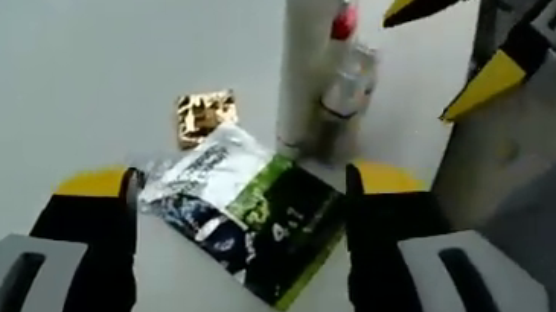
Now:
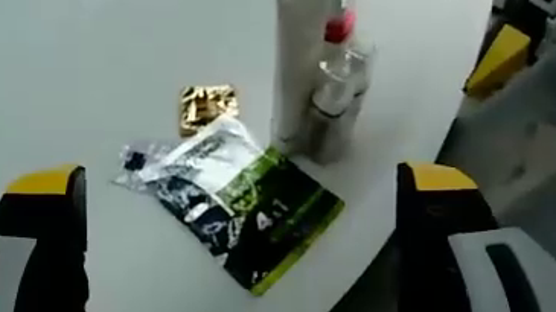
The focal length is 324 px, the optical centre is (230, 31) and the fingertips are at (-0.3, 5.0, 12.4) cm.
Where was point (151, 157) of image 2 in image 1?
[152, 175]
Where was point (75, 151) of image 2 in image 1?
[80, 164]
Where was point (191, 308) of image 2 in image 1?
out of view
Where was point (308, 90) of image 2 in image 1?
[317, 90]
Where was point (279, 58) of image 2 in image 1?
[287, 57]
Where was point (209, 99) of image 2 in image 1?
[206, 107]
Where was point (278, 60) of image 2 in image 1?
[285, 59]
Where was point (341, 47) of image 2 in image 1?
[348, 44]
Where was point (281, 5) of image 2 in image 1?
[289, 1]
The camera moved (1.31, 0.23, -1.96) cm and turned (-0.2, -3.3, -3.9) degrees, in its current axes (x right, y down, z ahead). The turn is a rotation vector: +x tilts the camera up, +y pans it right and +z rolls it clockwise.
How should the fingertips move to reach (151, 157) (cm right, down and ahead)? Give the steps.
In image 1: (152, 175)
Lens distortion: too large to triangulate
Depth by eye: about 30.1 cm
Right of the camera: about -7.9 cm
Down from the camera: about 12.7 cm
Offset = (right, down, depth) - fingertips = (-7.9, 12.7, 30.1) - (-0.3, 5.0, 12.4) = (-7.6, 7.7, 17.7) cm
If I closed now, would that point be between the fingertips? no
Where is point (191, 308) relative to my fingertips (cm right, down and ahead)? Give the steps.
In image 1: out of view, so can't triangulate
Depth by eye: about 18.0 cm
Right of the camera: about -3.0 cm
Down from the camera: about 21.3 cm
Offset = (right, down, depth) - fingertips = (-3.0, 21.3, 18.0) - (-0.3, 5.0, 12.4) = (-2.7, 16.3, 5.6) cm
If I closed now, would that point be between the fingertips? no
